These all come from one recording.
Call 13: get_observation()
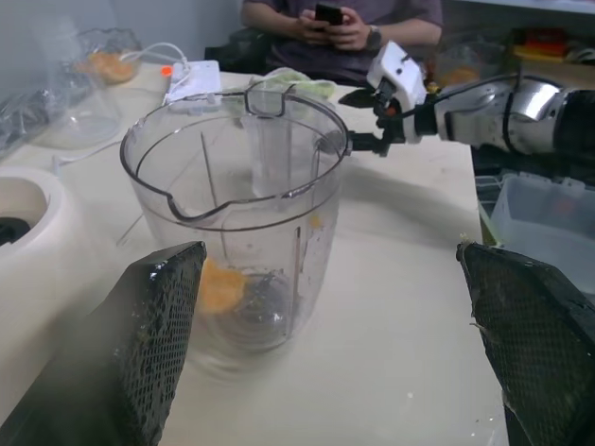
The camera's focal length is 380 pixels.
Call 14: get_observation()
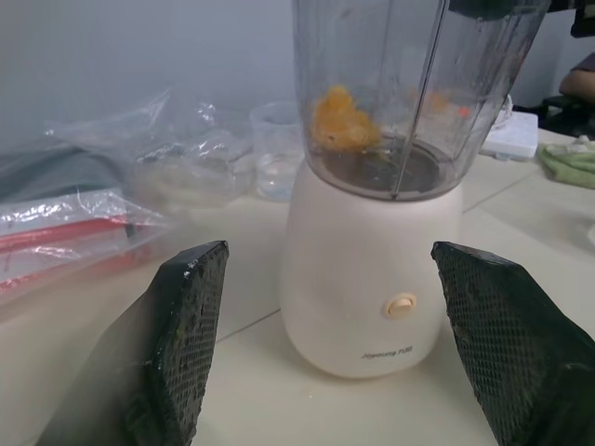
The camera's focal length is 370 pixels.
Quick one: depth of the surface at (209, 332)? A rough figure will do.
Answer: 9 cm
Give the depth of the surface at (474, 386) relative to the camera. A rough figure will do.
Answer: 8 cm
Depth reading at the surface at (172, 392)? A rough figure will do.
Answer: 6 cm
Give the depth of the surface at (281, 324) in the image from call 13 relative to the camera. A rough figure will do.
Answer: 29 cm
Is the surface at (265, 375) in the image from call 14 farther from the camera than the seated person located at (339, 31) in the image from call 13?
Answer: no
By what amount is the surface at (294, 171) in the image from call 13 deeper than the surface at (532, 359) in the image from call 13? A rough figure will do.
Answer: 22 cm
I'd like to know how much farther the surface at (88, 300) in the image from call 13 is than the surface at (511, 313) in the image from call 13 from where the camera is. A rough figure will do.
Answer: 16 cm
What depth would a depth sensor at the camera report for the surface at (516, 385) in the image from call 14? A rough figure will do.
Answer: 7 cm
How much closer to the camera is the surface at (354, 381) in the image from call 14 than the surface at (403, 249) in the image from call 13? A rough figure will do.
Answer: 12 cm
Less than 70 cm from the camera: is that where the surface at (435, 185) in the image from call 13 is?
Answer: yes
